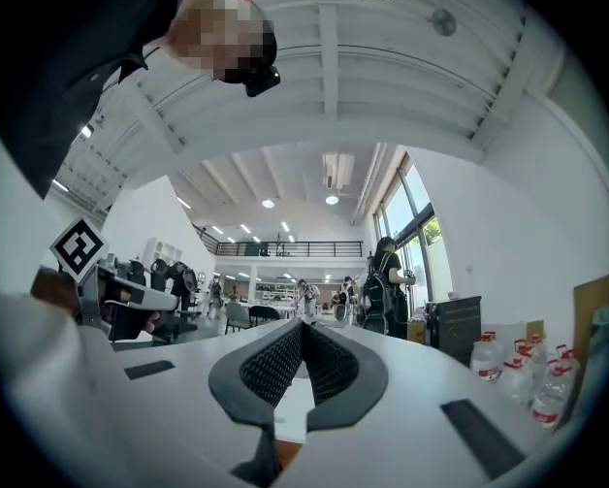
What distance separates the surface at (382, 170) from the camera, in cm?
412.5 cm
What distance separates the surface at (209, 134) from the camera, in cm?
130.7 cm
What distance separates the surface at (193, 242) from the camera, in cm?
405.2 cm
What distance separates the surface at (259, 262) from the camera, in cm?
639.8 cm
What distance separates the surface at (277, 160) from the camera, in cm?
514.9 cm
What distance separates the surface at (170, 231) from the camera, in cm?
307.1 cm
